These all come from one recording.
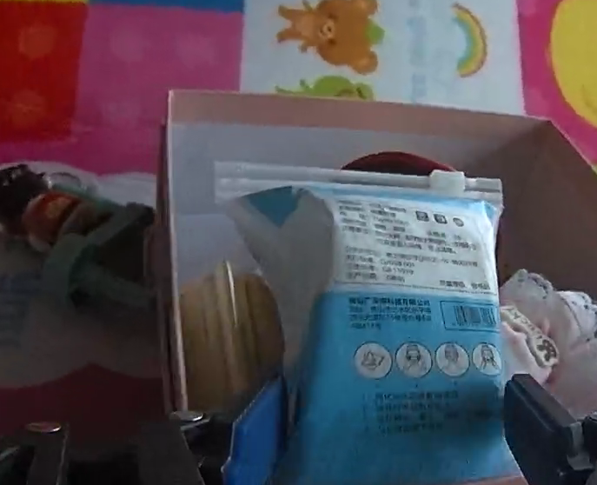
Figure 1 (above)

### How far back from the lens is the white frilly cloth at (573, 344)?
20.6 cm.

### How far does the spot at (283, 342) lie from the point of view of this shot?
17.3 cm.

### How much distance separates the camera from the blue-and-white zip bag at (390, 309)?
16.3 cm.

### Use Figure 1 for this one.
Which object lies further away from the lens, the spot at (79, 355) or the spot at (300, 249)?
The spot at (79, 355).

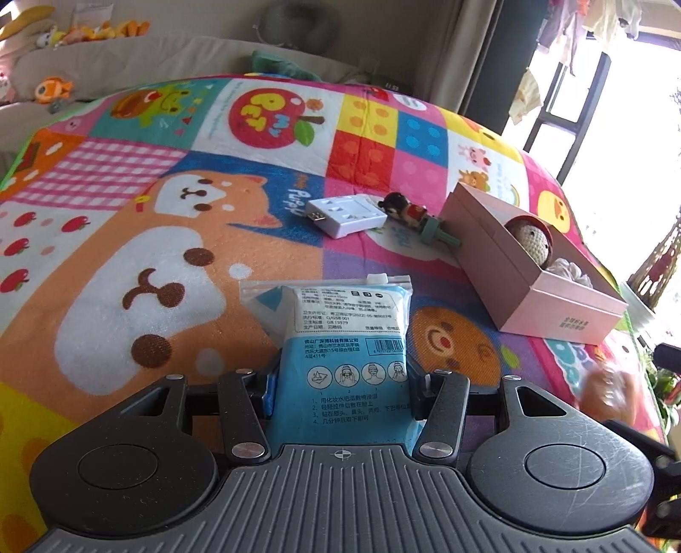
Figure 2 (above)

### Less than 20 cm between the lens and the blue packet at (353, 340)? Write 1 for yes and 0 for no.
1

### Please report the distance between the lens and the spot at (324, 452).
6.0 cm.

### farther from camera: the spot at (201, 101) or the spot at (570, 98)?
The spot at (570, 98).

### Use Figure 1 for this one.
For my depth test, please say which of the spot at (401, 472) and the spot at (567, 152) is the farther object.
The spot at (567, 152).

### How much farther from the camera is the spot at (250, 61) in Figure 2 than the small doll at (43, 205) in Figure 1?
62.5 cm.

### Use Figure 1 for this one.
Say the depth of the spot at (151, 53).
37.1 cm.

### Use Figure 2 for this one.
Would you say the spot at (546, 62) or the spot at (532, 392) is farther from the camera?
The spot at (546, 62).

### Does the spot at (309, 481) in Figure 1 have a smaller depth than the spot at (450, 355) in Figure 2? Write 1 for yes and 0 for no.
1

